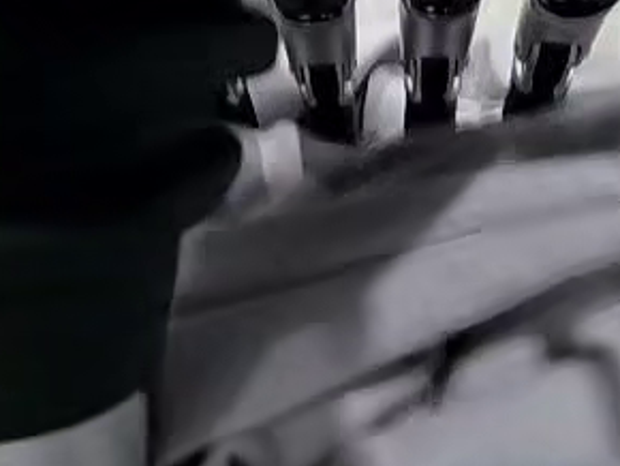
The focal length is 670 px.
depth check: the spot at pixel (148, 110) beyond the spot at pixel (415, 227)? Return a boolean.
False
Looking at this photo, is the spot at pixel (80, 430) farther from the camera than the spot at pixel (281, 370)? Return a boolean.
False
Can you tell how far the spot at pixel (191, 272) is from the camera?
9.4 cm
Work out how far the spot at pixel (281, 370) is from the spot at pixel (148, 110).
4.6 cm
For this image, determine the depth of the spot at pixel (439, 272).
9.8 cm
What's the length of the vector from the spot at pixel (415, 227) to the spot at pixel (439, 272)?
0.8 cm
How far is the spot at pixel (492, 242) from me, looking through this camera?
10.2 cm
